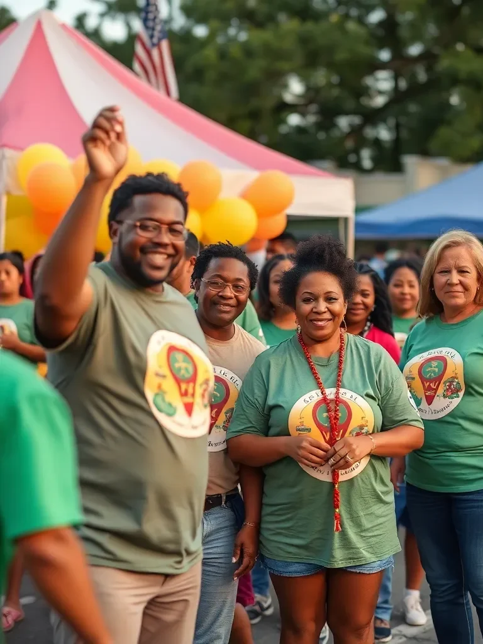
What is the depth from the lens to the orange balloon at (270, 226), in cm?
825.8
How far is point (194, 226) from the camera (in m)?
7.176
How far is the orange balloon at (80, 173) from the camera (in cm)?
686.7
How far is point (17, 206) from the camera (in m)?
7.254
